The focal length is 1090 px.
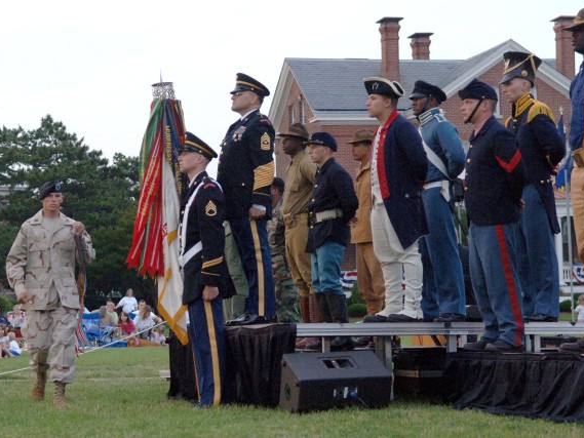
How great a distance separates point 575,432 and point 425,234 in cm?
272

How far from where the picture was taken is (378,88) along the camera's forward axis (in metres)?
9.43

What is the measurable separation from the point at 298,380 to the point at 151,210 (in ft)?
12.4

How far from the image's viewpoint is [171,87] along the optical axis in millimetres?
11937

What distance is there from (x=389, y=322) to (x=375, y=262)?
1.64m

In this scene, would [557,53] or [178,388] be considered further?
[557,53]

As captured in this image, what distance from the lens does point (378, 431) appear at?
733 centimetres

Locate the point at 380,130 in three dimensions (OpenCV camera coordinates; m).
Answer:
(0.77, -0.77, 9.48)

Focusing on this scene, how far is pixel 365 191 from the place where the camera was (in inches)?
452

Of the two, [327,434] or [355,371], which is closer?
[327,434]

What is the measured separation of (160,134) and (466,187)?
423 cm

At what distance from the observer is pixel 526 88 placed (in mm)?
9243

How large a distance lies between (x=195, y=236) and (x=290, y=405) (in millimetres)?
1824

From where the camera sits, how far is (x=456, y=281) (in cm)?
937

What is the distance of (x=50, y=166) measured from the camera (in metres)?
57.4

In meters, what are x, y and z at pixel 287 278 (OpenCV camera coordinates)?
(-0.05, 0.77, 13.99)

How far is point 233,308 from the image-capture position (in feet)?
36.7

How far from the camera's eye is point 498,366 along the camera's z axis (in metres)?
8.39

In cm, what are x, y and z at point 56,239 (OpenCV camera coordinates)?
(-232, 20, 1074)

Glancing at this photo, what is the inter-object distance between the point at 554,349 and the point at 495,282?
0.99 m

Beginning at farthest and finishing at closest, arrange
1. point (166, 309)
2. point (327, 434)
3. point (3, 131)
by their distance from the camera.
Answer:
point (3, 131), point (166, 309), point (327, 434)

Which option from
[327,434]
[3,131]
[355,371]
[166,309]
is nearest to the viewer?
[327,434]

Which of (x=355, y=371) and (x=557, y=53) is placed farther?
(x=557, y=53)
